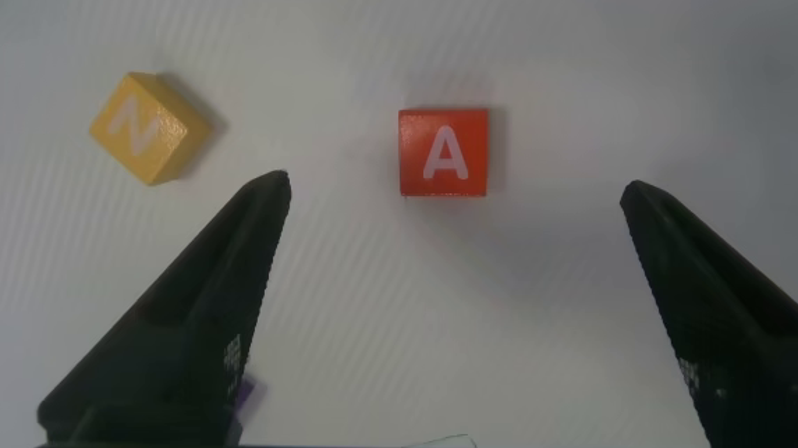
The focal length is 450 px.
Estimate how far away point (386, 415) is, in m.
0.20
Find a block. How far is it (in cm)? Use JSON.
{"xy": [149, 128], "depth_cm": 16.1}
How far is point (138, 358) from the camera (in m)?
0.07
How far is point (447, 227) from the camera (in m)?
0.17
